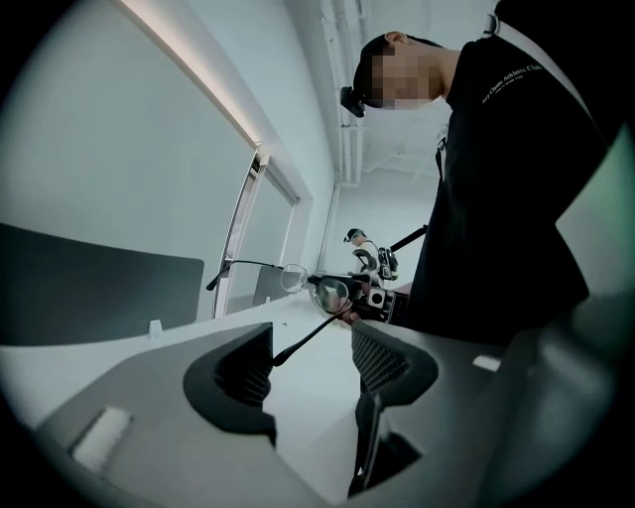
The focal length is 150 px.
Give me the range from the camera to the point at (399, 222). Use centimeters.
259.7 cm

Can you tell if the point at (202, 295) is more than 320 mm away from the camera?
Yes

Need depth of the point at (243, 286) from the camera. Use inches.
41.0 in

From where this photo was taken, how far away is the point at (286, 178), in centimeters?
126.6 cm

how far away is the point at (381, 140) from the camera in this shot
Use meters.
2.086 m

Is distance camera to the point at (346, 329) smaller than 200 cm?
Yes

